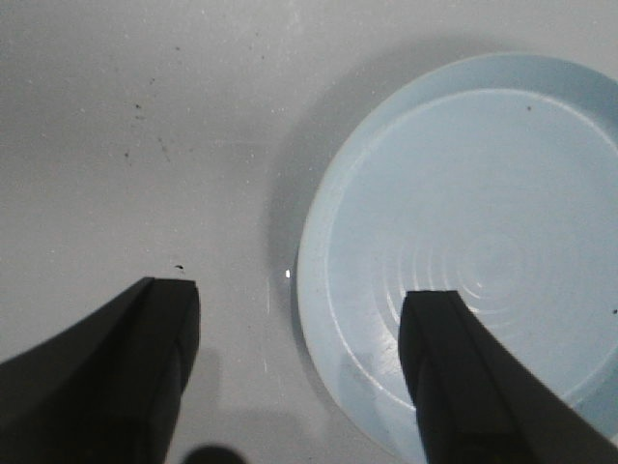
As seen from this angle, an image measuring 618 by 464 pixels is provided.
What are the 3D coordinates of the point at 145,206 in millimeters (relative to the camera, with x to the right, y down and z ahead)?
(-71, -2, 204)

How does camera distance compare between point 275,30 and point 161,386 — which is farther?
point 275,30

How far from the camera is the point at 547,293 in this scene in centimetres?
23.0

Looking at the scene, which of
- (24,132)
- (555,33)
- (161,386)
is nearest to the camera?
(161,386)

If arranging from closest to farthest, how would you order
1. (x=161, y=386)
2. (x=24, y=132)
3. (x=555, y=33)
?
(x=161, y=386), (x=24, y=132), (x=555, y=33)

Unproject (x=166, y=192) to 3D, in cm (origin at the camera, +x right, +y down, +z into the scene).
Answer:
(-6.2, -0.8, 20.5)

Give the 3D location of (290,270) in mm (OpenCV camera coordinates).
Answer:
(-9, 27, 214)

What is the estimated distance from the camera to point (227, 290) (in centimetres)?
21.1

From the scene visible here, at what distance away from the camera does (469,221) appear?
0.222 meters

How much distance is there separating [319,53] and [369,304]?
0.115 meters

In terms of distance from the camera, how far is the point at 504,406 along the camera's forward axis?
7.4 cm

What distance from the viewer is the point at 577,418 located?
72 mm

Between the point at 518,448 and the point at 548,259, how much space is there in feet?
0.602

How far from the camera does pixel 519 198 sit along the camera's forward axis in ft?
0.736

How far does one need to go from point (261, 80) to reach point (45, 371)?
0.156 metres

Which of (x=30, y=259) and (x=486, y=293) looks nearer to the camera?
(x=30, y=259)

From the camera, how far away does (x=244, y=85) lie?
205 millimetres

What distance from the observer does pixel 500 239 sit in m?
0.225

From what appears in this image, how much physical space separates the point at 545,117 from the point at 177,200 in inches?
6.80

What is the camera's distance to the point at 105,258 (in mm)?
204

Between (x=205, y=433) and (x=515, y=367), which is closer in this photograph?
(x=515, y=367)

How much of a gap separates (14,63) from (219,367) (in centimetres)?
15.4
